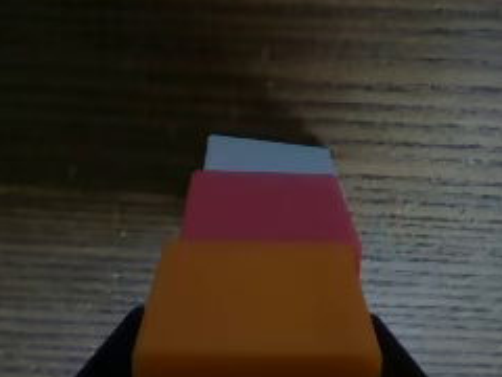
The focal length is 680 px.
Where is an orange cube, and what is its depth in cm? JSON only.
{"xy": [258, 357], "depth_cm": 6.8}
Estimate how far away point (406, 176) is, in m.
0.148
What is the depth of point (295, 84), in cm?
14.3
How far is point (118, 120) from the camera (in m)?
0.144
